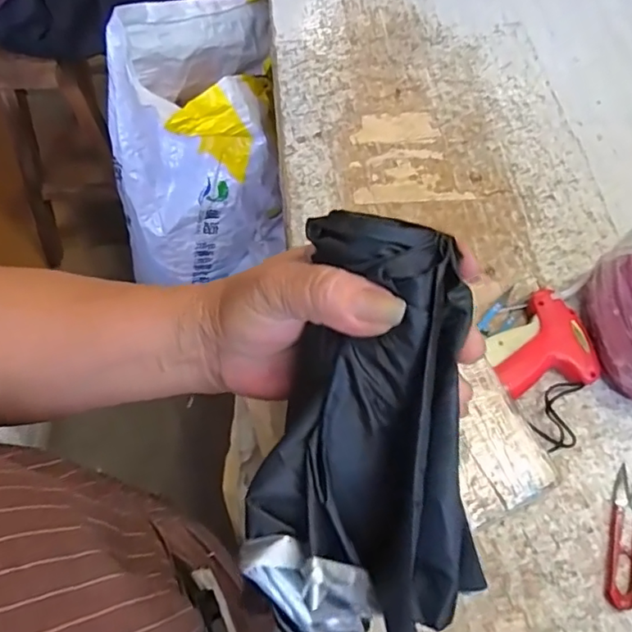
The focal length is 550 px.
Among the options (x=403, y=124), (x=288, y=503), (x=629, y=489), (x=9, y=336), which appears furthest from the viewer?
(x=403, y=124)

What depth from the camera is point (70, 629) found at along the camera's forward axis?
0.657 feet

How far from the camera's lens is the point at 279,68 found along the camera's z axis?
2.379 ft

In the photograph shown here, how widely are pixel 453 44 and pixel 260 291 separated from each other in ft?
2.310

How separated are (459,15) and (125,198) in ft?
2.043

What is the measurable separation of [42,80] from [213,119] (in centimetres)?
41.6

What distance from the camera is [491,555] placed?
466 mm

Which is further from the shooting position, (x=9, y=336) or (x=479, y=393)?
(x=479, y=393)

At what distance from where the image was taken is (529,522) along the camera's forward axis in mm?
480

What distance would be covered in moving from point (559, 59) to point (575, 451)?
1.873 ft

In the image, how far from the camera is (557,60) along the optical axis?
2.539 feet

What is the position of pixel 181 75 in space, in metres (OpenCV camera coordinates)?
(-0.235, -0.422, 0.925)

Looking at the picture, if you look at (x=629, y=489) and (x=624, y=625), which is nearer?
(x=624, y=625)

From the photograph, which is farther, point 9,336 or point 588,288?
point 588,288

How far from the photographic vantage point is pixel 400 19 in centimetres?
78.8

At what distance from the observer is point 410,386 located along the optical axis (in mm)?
214

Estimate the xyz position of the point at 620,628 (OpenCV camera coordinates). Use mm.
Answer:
(238, 243, 448)

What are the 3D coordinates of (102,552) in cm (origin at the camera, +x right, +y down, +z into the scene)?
(-9.0, 9.8, 23.3)

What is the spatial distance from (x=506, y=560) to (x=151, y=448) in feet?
2.526

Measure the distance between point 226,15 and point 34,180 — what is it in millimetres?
654

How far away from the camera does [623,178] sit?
0.664 meters

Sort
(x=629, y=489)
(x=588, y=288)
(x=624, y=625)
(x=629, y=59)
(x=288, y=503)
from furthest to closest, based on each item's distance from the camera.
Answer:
1. (x=629, y=59)
2. (x=588, y=288)
3. (x=629, y=489)
4. (x=624, y=625)
5. (x=288, y=503)

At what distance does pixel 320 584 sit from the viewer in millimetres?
206
